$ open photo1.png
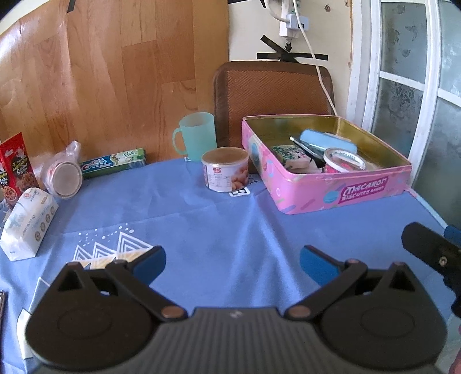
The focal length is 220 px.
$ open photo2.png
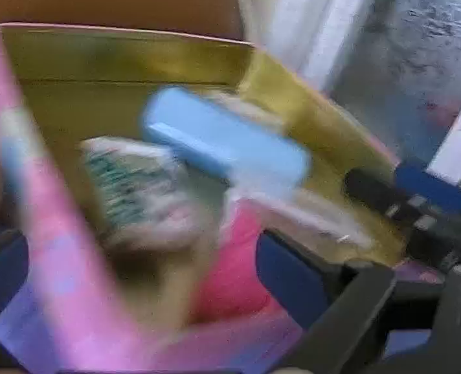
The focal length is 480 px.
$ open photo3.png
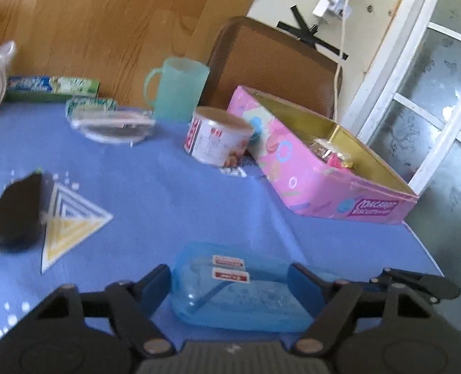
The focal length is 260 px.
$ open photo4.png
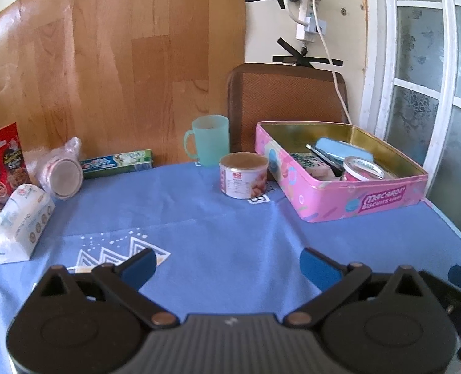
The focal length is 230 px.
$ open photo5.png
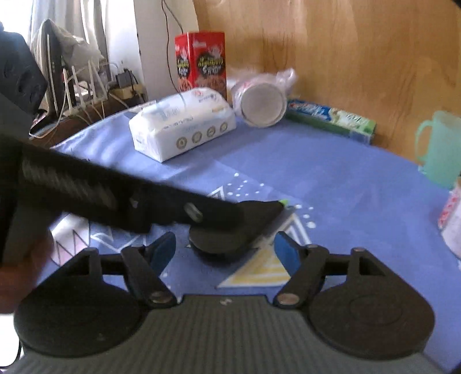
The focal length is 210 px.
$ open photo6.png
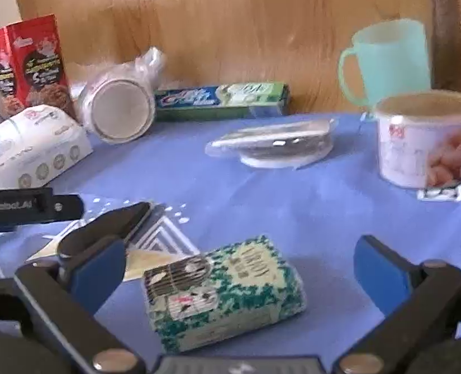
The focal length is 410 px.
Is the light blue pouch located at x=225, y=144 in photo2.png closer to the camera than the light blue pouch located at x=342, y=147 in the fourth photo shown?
yes

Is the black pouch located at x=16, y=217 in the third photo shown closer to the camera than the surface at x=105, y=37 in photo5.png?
yes

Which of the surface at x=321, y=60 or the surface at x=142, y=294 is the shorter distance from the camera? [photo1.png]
surface at x=142, y=294

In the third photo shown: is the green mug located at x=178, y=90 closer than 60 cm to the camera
yes

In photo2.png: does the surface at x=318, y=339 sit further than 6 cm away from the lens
yes

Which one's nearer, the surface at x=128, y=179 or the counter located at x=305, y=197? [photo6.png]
counter located at x=305, y=197

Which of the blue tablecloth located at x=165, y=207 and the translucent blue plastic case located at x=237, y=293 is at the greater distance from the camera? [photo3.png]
blue tablecloth

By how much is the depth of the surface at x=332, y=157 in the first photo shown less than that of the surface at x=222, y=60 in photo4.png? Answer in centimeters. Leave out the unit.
12.0

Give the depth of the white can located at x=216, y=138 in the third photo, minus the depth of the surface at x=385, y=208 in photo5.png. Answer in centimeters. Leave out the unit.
12.8

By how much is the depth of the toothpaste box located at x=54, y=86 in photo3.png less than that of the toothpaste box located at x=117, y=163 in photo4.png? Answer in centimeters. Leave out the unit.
15.5

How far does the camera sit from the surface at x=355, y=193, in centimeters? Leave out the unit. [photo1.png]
32.7

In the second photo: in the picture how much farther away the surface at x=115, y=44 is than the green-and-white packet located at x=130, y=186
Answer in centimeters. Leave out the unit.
13.3

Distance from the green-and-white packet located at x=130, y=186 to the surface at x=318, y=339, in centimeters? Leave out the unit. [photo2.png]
24.0

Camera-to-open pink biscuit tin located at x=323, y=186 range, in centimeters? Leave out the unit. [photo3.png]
28.6

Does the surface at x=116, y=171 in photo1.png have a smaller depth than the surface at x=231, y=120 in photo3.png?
no

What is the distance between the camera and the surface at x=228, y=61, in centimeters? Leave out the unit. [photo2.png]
52.5

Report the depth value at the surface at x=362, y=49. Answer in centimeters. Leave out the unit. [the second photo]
60.8

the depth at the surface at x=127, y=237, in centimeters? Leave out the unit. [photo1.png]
29.7

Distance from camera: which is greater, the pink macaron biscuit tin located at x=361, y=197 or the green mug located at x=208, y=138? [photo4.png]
green mug

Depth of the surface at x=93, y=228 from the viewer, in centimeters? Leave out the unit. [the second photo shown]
27.9

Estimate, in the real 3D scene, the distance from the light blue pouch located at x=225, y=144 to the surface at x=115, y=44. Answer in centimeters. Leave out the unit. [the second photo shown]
14.9

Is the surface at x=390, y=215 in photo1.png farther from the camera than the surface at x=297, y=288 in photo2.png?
yes

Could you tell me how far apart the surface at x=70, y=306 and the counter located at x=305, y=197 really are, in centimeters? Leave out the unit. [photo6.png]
26.2

